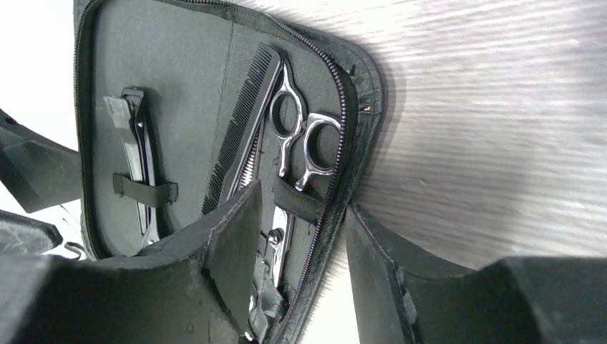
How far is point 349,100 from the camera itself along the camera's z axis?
5.18 inches

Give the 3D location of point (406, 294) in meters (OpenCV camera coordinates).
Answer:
(0.019, 0.022, 0.057)

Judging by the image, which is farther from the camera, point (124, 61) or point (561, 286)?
point (124, 61)

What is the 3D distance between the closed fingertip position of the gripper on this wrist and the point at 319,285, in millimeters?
51

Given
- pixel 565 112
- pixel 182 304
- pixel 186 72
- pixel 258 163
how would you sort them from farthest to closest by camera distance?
pixel 186 72 > pixel 258 163 > pixel 565 112 > pixel 182 304

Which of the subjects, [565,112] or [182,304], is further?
[565,112]

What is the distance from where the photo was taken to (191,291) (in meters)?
0.063

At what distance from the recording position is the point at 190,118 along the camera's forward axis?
20.6 cm

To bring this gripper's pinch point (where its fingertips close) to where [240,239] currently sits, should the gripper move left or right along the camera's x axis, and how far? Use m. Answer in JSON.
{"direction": "left", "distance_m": 0.020}

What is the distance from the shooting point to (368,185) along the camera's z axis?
144mm

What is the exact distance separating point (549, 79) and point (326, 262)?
0.119 m

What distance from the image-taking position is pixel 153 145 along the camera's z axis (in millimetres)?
232

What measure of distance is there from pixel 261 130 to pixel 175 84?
0.086m

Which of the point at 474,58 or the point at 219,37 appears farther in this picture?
the point at 219,37

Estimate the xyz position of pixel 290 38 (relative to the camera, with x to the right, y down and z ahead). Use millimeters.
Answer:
(-7, -65, 148)

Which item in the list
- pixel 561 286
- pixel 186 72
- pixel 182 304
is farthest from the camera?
pixel 186 72

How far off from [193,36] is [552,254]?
210 millimetres

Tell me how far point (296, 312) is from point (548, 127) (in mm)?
147

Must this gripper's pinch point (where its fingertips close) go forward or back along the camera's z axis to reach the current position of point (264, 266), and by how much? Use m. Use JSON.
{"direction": "forward", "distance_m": 0.032}

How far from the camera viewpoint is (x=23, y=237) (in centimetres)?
14.6

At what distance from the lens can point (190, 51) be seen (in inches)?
7.75

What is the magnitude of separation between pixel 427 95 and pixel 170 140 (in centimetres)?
17.6

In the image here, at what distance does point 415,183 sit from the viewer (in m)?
0.129

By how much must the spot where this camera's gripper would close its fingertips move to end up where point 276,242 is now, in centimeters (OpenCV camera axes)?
(-1.3, 2.2, 2.2)

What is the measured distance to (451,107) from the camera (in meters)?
0.115

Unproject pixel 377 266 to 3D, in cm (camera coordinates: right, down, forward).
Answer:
(1.9, 2.4, 7.9)

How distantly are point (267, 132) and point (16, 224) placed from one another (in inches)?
4.92
